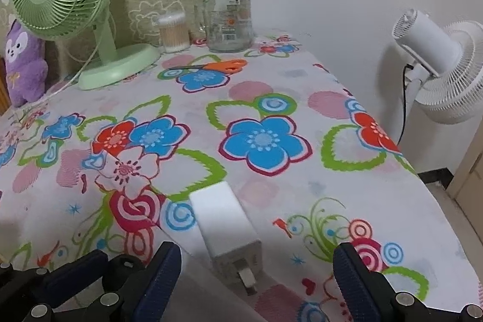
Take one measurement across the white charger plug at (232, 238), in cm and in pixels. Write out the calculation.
True span ≈ 2.4 cm
Edges: (207, 248), (255, 230)
Span in pixels = √((255 - 207)² + (248 - 230)²) = 51 px
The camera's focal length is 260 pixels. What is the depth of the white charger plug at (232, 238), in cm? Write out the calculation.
Distance = focal length · true span / span in pixels = 260 · 2.4 / 51 = 12.2 cm
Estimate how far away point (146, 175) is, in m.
0.210
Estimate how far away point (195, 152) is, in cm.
22.6
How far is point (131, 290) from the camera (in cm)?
7.7
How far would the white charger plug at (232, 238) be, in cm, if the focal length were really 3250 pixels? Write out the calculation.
Distance = focal length · true span / span in pixels = 3250 · 2.4 / 51 = 152.9 cm
